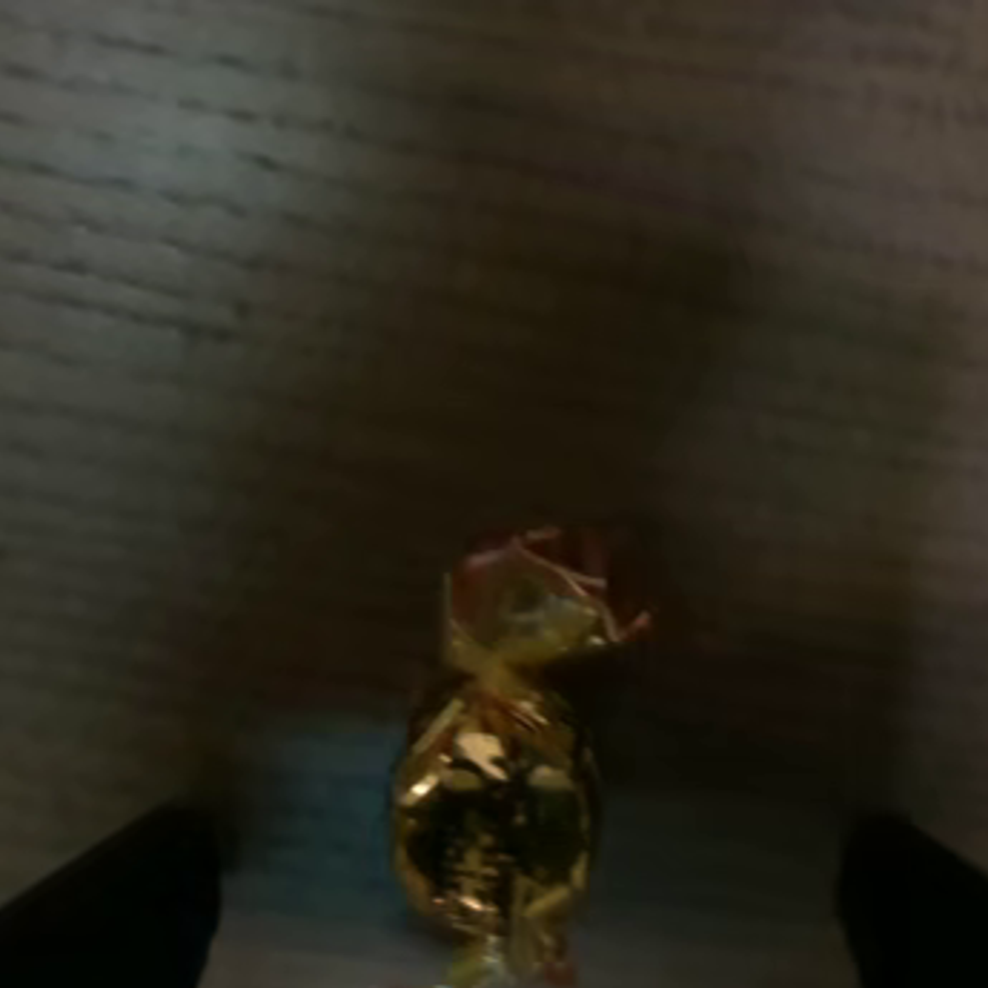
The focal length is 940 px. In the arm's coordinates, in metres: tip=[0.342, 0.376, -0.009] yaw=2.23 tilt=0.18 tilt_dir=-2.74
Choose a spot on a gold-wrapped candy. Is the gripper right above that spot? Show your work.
Gold-wrapped candy: pixel (494, 788)
Where the gripper would land: (542, 812)
Gap right in the picture ~ -0.005 m
Gap up in the picture ~ 0.009 m
Picture right, in the arm's axes = (cos(yaw), sin(yaw)) = (cos(2.23), sin(2.23)) = (-0.612, 0.790)
Picture up, in the arm's axes = (-sin(yaw), cos(yaw)) = (-0.790, -0.612)
Move = gap right * picture right + gap up * picture up = -0.005 * (-0.612, 0.790) + 0.009 * (-0.790, -0.612) = (-0.004, -0.009) m
Goal = tip + move = (0.342, 0.376) + (-0.004, -0.009) = (0.338, 0.367) m
Distance to move = sqrt((-0.004)**2 + (-0.009)**2) = 0.010 m
Lined up (within 0.02 m)? 0.010 < 0.02, so yes
